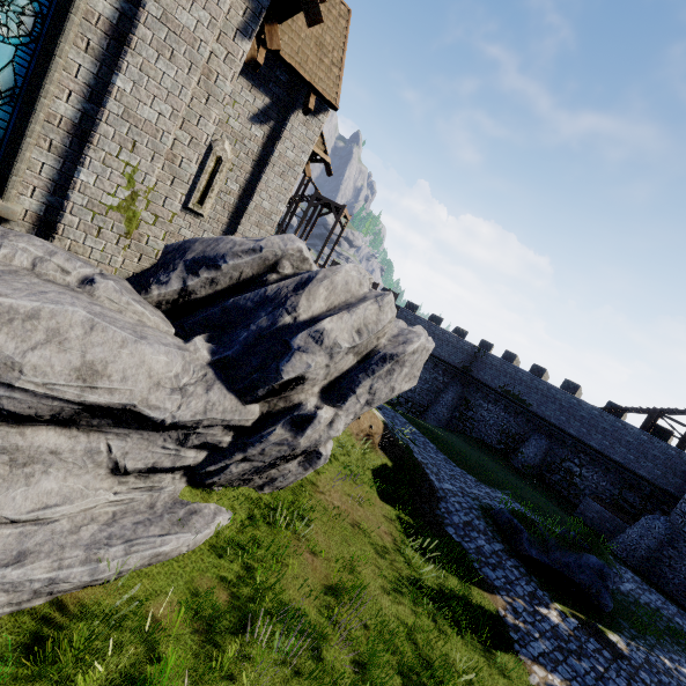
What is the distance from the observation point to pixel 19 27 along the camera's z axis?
16.4 ft

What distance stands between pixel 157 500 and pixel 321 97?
1006cm

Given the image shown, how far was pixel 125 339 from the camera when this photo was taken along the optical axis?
484cm

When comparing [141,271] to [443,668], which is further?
[443,668]

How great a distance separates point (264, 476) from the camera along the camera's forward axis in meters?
8.35

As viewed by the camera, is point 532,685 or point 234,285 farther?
point 532,685

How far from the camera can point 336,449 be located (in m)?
12.5

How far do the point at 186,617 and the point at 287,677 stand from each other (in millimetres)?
1823

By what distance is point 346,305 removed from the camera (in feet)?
23.7

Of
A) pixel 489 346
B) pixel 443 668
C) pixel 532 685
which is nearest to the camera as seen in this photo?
pixel 443 668

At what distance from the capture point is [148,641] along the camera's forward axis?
16.7 feet

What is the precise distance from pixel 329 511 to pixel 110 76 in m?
10.1

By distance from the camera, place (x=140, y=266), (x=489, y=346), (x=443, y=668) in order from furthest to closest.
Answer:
1. (x=489, y=346)
2. (x=443, y=668)
3. (x=140, y=266)

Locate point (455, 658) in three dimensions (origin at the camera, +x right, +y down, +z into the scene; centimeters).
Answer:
(246, 692, 816)

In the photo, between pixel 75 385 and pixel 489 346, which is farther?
pixel 489 346

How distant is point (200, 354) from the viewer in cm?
632

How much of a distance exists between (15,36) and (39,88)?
2.09 feet

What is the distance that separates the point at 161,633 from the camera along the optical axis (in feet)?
16.5

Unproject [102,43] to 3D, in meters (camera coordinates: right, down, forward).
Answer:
(-3.51, -4.37, 5.36)

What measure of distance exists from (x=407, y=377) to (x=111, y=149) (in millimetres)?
6783

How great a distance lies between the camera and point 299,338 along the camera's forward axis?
20.8ft

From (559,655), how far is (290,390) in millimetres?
10390

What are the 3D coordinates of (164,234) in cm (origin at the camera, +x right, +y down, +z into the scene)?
(-328, -200, 679)
